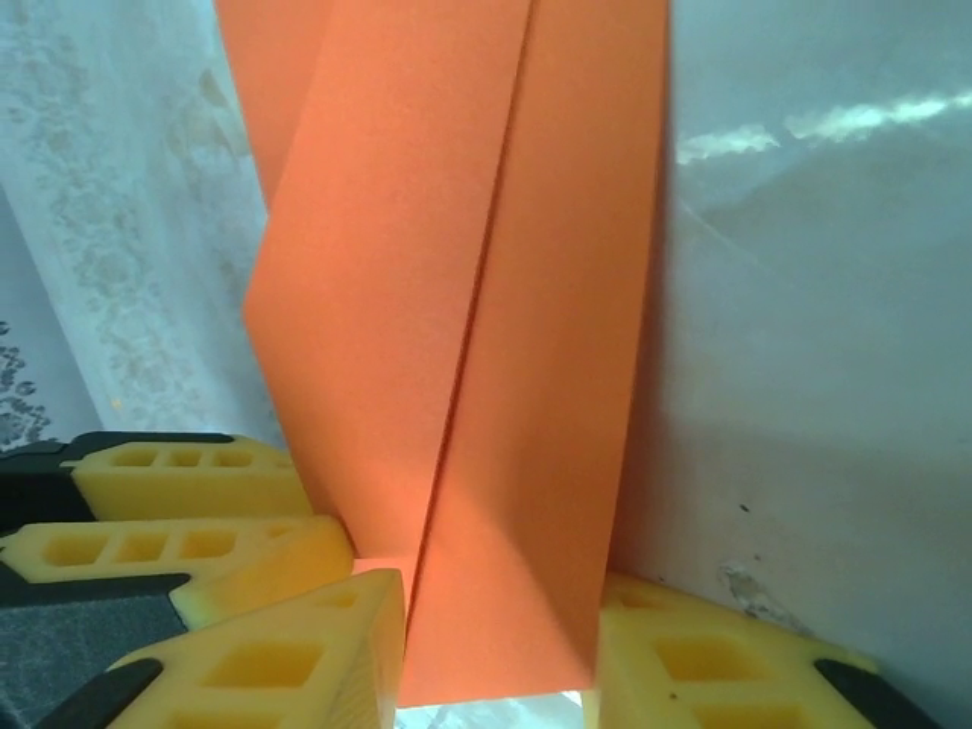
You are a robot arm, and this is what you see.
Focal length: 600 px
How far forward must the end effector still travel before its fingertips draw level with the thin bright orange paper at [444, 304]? Approximately 1.2 cm.
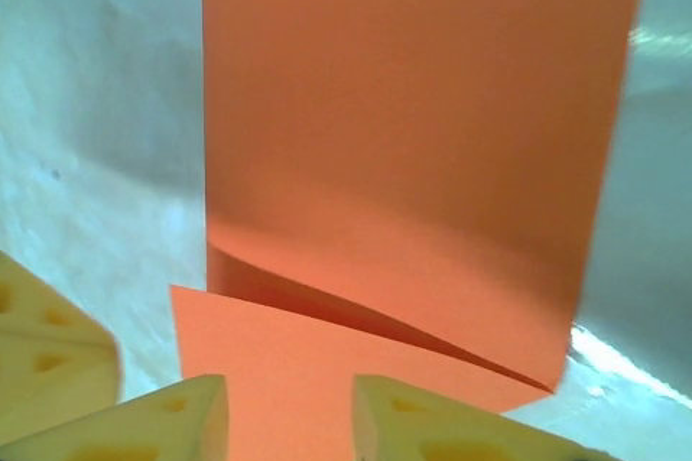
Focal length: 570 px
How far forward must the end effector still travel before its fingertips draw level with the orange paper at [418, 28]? Approximately 4.9 cm.
